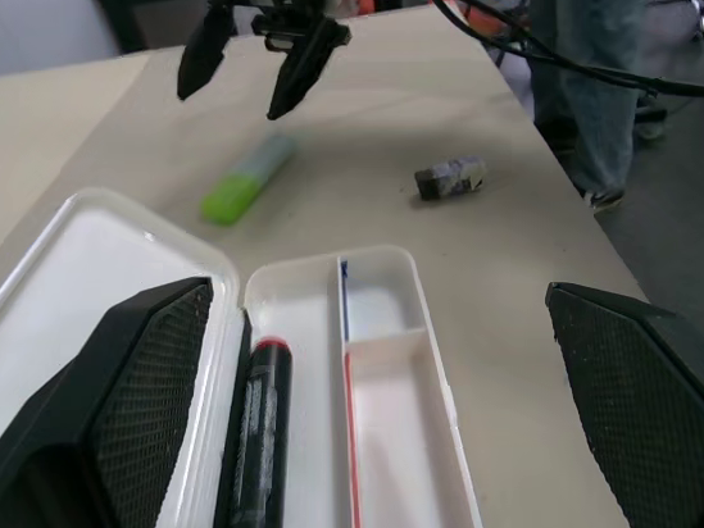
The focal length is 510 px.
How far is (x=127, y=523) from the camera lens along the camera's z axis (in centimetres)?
6.4

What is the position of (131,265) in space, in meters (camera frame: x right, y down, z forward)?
(-0.087, 0.001, 0.198)

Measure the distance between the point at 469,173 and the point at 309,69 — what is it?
11.0 centimetres

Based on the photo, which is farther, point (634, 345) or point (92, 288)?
point (92, 288)

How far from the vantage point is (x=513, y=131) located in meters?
0.341

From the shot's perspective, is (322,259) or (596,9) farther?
(596,9)

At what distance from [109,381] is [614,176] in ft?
4.591

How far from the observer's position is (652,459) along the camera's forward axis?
0.225 feet

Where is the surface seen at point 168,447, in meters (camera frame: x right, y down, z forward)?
(-0.029, 0.029, 0.078)

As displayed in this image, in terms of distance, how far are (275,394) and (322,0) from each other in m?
0.224

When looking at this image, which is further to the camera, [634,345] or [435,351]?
[435,351]

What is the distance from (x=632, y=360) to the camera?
0.073m

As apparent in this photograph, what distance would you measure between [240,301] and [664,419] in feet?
0.676

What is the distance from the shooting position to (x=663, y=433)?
0.067 metres

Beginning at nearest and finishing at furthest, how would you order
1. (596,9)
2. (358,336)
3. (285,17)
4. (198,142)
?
(358,336), (285,17), (198,142), (596,9)

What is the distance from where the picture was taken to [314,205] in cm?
30.7

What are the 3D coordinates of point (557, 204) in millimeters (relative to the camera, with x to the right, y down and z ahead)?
(110, -32, 272)

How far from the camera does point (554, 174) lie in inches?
11.54

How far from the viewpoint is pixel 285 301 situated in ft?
0.792

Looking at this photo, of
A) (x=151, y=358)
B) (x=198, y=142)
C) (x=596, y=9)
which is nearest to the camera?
(x=151, y=358)

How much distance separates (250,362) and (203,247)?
64mm

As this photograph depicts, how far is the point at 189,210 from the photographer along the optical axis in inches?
12.72

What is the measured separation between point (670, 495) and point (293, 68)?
0.893 ft
